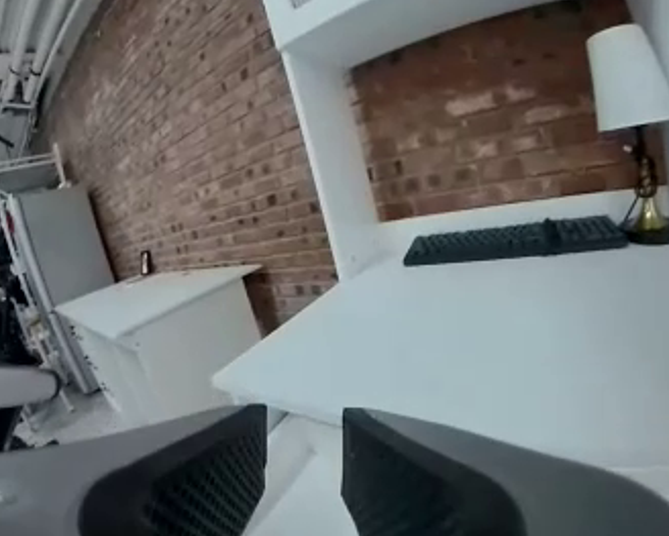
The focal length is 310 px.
Comparing point (245, 304) and point (131, 237), the more distant object is point (131, 237).
Comparing point (182, 268) and point (196, 157), the more distant object is point (182, 268).
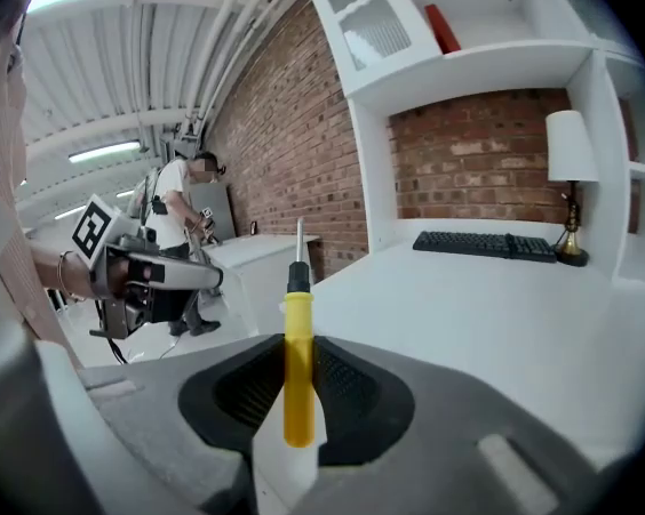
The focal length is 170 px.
Comparing point (222, 338) and the handle @ (297, 364), the more distant object is point (222, 338).
Comparing point (339, 250) and point (380, 99), the more distant object is point (339, 250).
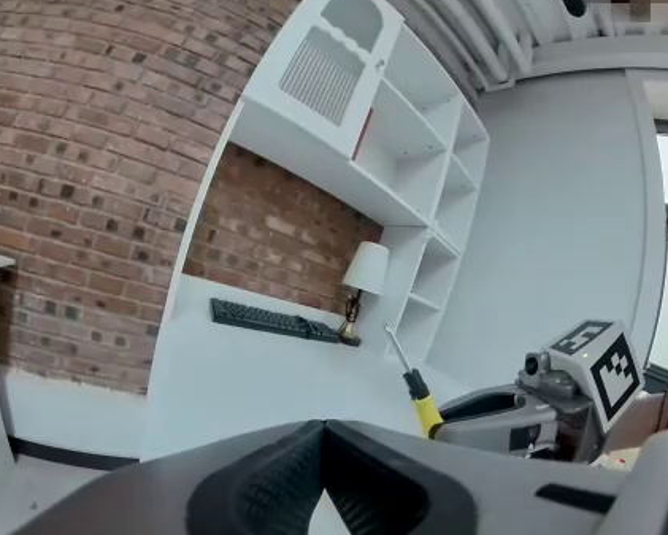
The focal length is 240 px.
Comparing point (384, 143) and the screwdriver @ (418, 404), the more distant object is point (384, 143).
Comparing point (456, 199) and point (283, 213), the more distant object is point (456, 199).
